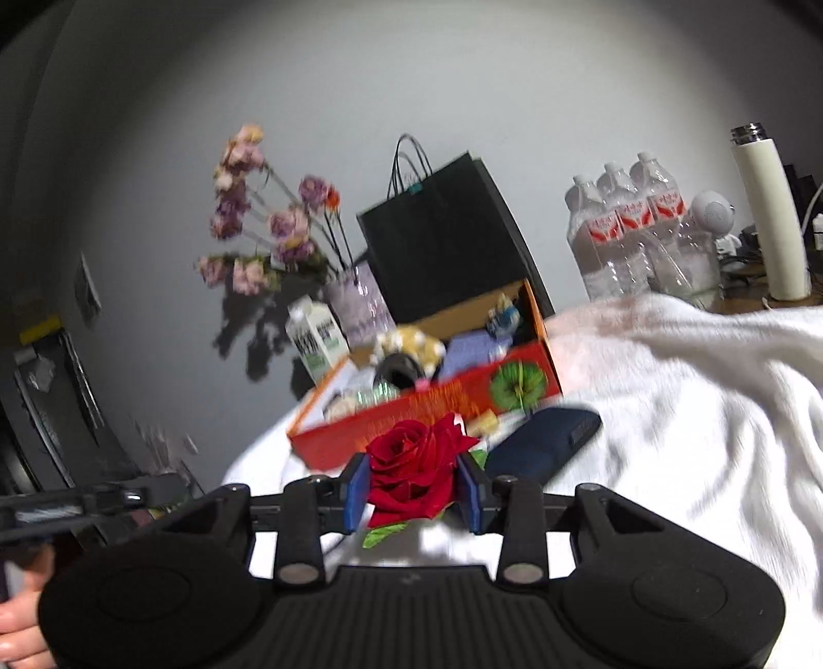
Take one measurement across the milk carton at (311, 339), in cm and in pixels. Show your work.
Real size ≈ 9.4 cm
Edges: (296, 347), (338, 326)
Size in pixels = √((338 − 296)² + (347 − 326)²) = 47 px
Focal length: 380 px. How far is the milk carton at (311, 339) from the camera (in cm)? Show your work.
Depth = focal length × real size / size in pixels = 380 × 9.4 / 47 = 76.0 cm
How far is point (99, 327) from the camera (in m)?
1.538
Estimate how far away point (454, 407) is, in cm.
37.5
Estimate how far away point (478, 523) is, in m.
0.098
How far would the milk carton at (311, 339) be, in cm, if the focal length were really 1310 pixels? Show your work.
Depth = focal length × real size / size in pixels = 1310 × 9.4 / 47 = 262.0 cm
